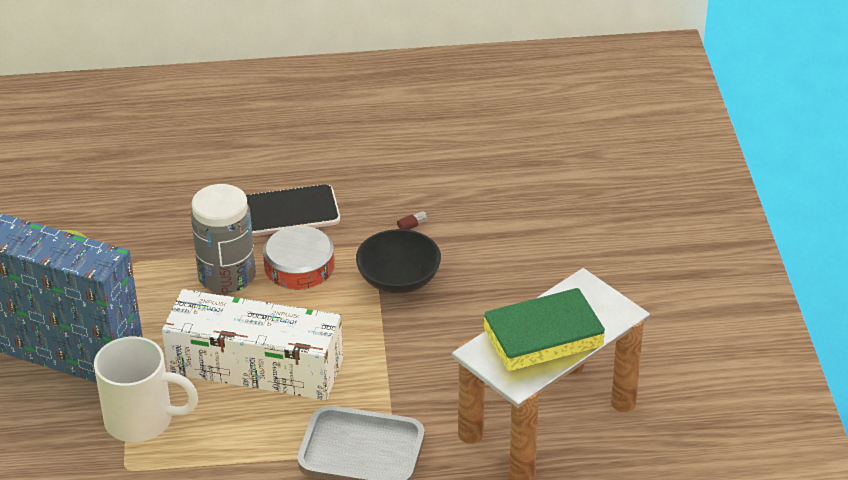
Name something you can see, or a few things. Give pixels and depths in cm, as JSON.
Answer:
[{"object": "phone", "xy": [293, 209], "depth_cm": 235.6}, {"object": "can", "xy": [298, 257], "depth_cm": 224.6}]

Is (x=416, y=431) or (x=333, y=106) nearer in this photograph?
(x=416, y=431)

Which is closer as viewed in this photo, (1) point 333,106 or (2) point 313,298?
(2) point 313,298

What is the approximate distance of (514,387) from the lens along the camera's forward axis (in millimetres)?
1946

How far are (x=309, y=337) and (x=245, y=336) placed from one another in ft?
0.234

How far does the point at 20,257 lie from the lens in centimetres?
205.3

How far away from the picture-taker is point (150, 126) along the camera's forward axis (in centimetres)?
250.1

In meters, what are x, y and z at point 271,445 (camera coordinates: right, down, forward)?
(-0.167, 0.225, 2.066)

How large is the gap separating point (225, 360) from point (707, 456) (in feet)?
1.784

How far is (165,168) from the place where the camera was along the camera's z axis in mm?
2433

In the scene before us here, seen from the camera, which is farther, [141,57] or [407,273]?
[141,57]

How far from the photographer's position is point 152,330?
2.205 metres

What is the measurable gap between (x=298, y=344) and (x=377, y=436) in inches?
5.27

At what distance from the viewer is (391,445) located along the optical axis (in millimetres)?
2060

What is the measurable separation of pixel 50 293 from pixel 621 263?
2.250 ft

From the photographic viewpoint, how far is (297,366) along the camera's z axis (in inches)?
82.31

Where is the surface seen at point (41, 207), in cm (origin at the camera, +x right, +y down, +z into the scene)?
(-48.2, -4.1, 237.7)

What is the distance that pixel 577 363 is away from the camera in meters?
1.973
